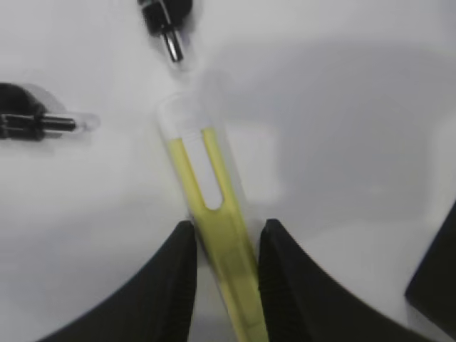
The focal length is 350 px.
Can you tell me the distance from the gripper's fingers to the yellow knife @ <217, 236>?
It measures 0.4 centimeters.
